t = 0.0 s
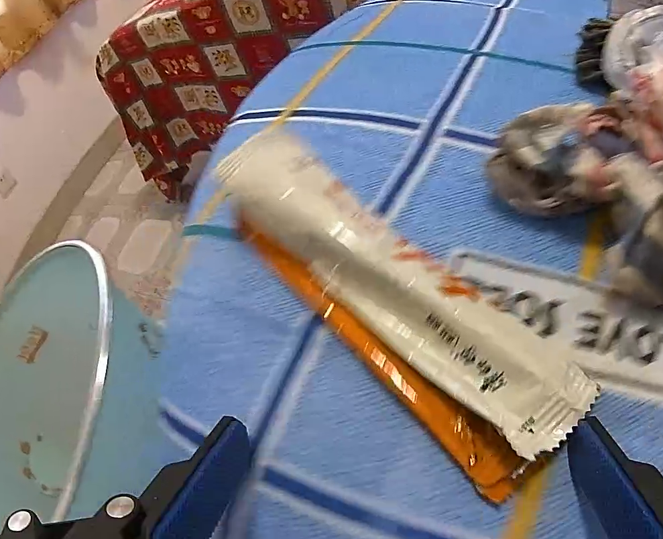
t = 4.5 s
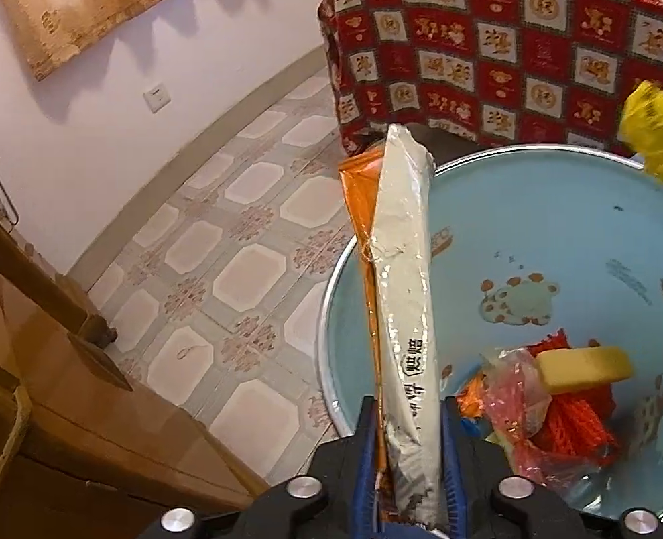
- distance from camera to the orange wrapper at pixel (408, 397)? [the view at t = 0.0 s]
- Approx. 0.113 m
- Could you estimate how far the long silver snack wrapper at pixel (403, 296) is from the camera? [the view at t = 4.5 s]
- Approx. 0.124 m
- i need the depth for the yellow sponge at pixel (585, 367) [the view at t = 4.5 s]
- Approx. 0.255 m
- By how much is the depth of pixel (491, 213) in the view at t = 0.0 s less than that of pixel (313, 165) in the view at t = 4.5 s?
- 1.192 m
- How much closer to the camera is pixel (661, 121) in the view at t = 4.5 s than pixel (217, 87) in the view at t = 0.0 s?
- 0.692 m
